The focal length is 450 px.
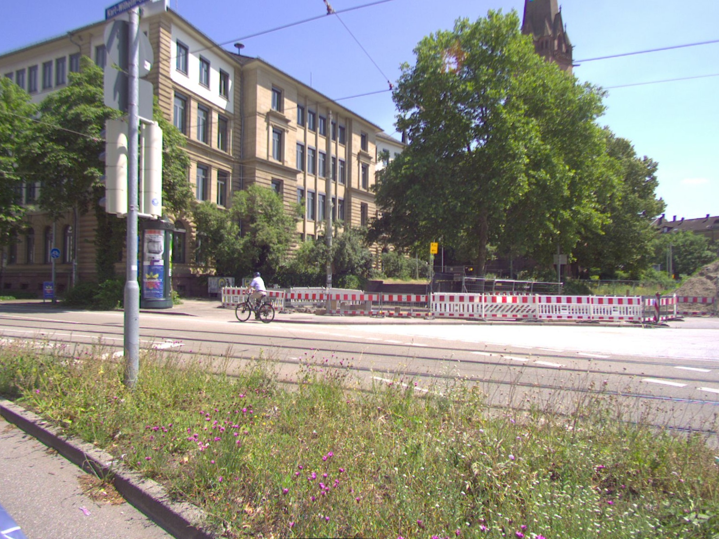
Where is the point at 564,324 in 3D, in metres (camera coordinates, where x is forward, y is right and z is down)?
(18.28, 8.04, 2.10)

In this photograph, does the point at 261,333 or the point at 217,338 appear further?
the point at 261,333

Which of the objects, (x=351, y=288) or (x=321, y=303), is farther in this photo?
(x=351, y=288)

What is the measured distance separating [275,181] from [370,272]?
48.3 ft

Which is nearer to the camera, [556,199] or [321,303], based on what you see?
[321,303]

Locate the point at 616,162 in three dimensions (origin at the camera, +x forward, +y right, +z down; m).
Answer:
(33.68, 18.48, -7.53)

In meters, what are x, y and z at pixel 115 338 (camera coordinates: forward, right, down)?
(11.11, -6.25, 1.72)

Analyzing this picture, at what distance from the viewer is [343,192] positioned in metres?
49.6

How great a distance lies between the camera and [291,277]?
1142 inches

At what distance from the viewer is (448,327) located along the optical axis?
645 inches

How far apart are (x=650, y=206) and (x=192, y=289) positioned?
36.2 metres

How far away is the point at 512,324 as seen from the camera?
59.1ft

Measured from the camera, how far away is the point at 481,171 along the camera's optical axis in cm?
3220

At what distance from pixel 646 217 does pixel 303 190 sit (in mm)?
29734

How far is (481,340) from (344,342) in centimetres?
370

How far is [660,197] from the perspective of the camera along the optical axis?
4047cm

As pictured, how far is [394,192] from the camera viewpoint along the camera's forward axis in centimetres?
3320

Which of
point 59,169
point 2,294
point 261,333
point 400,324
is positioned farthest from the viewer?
point 2,294

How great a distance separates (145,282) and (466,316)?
1565 centimetres

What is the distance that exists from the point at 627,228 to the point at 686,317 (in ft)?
60.2

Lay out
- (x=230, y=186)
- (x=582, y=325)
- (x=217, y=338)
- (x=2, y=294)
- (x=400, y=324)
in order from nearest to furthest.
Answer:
(x=217, y=338) < (x=400, y=324) < (x=582, y=325) < (x=2, y=294) < (x=230, y=186)

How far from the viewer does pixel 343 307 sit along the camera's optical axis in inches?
900

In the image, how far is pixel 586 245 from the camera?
149 ft
